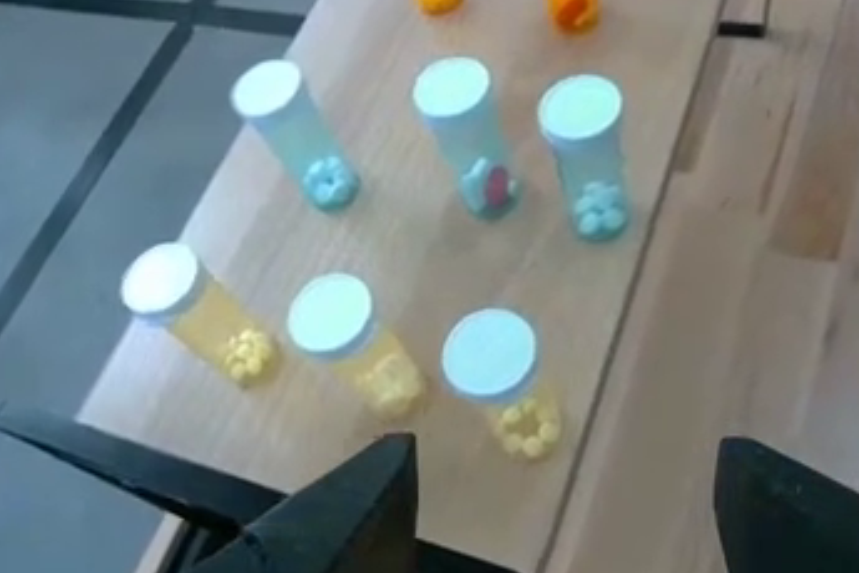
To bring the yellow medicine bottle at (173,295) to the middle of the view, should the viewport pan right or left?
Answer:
left
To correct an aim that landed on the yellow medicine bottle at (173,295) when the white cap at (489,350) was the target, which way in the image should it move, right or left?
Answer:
right
